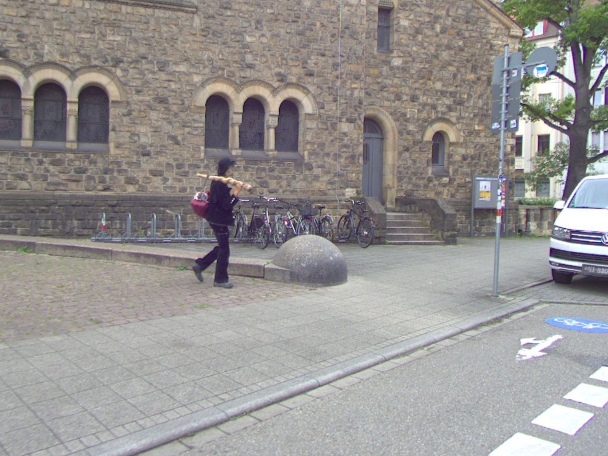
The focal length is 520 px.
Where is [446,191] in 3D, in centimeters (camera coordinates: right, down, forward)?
(457, -117, 1793)

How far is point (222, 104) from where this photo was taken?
1375 centimetres

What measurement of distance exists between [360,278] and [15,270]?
18.1 ft

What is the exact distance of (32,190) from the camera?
450 inches

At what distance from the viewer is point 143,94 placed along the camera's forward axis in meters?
12.4

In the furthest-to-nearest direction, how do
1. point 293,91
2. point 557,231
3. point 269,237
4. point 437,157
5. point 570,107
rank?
point 570,107, point 437,157, point 293,91, point 269,237, point 557,231

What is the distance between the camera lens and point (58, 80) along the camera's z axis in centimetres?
1157

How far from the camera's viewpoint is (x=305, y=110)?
1444 cm

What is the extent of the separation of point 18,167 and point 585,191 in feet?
38.6

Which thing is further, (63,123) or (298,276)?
(63,123)

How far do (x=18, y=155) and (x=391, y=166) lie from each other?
10977 millimetres

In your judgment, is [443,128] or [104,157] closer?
[104,157]

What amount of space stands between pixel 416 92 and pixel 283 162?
5.59m

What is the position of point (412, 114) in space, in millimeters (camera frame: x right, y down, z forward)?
(3366, -3486, 17088)

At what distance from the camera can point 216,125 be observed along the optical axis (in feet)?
44.9

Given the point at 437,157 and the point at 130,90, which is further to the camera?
the point at 437,157

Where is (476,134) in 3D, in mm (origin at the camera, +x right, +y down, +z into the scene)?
(5608, -3017, 18188)

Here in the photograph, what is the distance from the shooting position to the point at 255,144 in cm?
1422

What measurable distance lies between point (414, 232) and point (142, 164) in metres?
7.60

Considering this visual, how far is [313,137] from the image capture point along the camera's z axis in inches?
572

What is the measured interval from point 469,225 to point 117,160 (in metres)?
11.6

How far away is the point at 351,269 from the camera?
988 cm

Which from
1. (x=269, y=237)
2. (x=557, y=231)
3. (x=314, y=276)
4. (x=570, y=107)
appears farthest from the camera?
(x=570, y=107)
